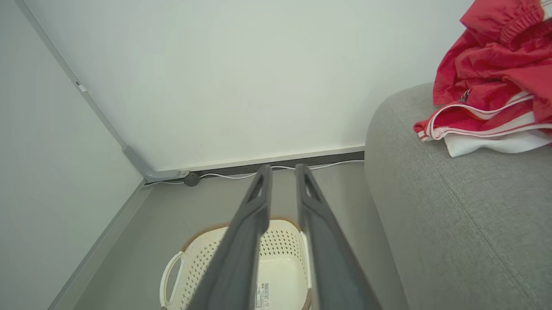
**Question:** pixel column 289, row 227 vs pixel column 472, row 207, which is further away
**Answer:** pixel column 289, row 227

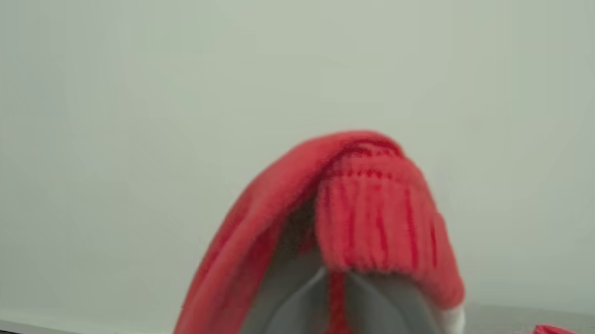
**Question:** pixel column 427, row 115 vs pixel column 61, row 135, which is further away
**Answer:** pixel column 61, row 135

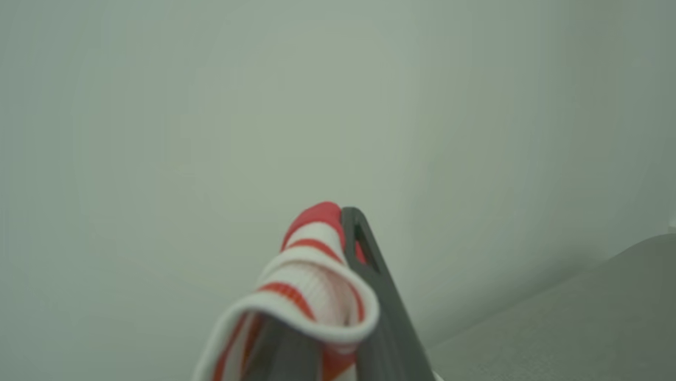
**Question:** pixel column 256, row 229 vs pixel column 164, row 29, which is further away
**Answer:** pixel column 256, row 229

